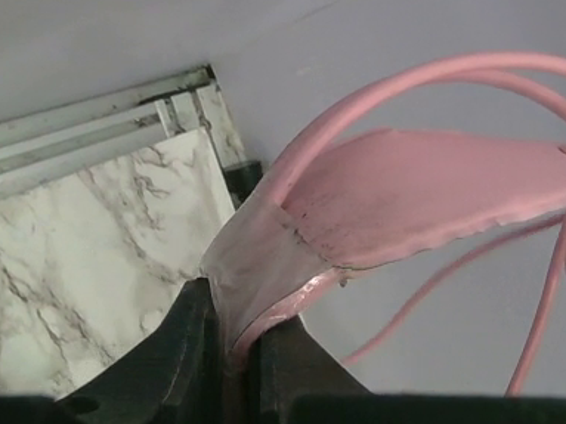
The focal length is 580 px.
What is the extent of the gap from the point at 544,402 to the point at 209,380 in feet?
0.213

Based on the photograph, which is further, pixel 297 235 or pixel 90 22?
pixel 90 22

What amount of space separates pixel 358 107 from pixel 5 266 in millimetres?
361

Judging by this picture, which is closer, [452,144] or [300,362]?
[300,362]

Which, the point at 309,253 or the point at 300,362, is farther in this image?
the point at 309,253

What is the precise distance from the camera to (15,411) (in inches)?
1.27

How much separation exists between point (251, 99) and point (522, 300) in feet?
0.965

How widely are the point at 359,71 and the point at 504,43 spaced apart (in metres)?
0.117

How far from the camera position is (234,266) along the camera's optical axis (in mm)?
127

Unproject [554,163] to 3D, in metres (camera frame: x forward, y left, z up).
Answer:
(0.140, -0.065, 0.012)

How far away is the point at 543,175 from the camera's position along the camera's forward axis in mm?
136

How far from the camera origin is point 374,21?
1.384 feet

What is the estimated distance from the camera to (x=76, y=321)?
45.1 centimetres

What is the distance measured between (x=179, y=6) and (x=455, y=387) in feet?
1.235

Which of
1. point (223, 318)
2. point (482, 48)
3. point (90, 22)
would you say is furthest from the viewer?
point (482, 48)

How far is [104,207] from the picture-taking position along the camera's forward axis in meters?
0.474

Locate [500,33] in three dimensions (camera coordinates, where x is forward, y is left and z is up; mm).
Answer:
(360, -133, 110)

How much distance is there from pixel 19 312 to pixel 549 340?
15.18 inches

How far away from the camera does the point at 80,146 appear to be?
1.552 feet

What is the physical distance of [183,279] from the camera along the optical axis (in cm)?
51.8

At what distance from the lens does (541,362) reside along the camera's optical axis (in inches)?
16.64

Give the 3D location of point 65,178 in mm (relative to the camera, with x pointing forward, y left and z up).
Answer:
(454, 172, 27)

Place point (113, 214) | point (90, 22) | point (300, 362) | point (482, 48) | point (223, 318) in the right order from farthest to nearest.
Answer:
1. point (113, 214)
2. point (482, 48)
3. point (90, 22)
4. point (223, 318)
5. point (300, 362)
